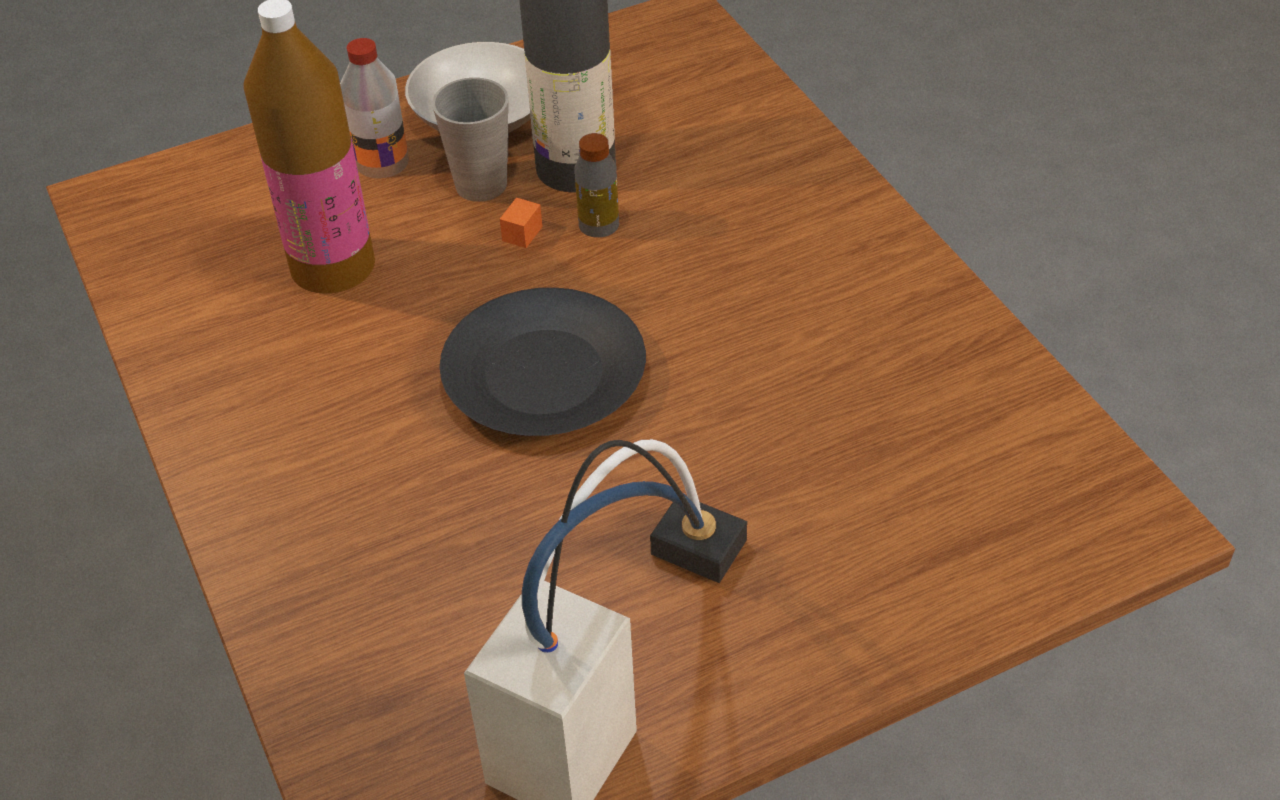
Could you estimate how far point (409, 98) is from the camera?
182.3 centimetres

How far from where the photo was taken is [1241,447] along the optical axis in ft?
8.649

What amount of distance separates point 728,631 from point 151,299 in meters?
0.710

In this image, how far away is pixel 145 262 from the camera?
5.624 ft

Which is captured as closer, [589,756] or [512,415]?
[589,756]

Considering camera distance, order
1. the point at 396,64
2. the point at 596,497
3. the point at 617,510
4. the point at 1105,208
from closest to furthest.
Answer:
the point at 596,497, the point at 617,510, the point at 1105,208, the point at 396,64

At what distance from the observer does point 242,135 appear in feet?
6.086

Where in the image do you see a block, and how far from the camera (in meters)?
(521,222), 1.693 meters

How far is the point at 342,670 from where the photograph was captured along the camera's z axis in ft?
4.473

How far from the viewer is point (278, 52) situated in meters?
1.486

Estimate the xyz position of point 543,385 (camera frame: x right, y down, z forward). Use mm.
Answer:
(-92, -14, 1572)

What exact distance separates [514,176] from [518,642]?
0.738m

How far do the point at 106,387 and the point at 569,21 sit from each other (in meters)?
1.499

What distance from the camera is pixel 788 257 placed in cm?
169.0

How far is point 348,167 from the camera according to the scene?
62.57 inches

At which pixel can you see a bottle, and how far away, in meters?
(307,156), 1.545 meters

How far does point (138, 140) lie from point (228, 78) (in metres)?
0.246

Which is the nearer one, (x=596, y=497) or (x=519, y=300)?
(x=596, y=497)

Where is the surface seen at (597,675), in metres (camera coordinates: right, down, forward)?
(-0.030, 0.197, 1.179)
